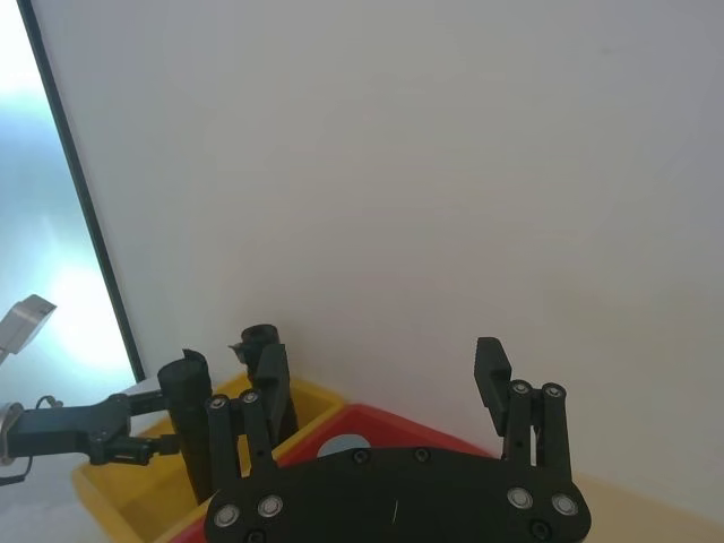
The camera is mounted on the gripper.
Now determine: the spot at pixel column 33, row 243 or the spot at pixel column 344, row 291, which is farther from the camera? the spot at pixel column 33, row 243
Are the camera and the spot at pixel column 330, row 232 separated by more than 90 centimetres? Reply YES or NO. NO
How far do you reckon the spot at pixel column 33, row 243 is from the spot at pixel column 346, row 355 in cm? No need to be exact. Spell it out. seventy-six centimetres
How much distance separates the camera from the spot at pixel column 576, row 110 in cm? No need to be exact. Spell it out. twenty-eight centimetres
How much larger is the depth of the spot at pixel column 346, row 355 than that of the spot at pixel column 196, row 372 in cm? No need to be exact. Spell it out. seven centimetres
Is it more than 20 centimetres from the camera to the spot at pixel column 399, row 234? Reply YES or NO. YES
need distance the spot at pixel column 330, row 232 to the spot at pixel column 576, row 110
Give it in cm. No need to be exact. Spell it out. twenty-five centimetres
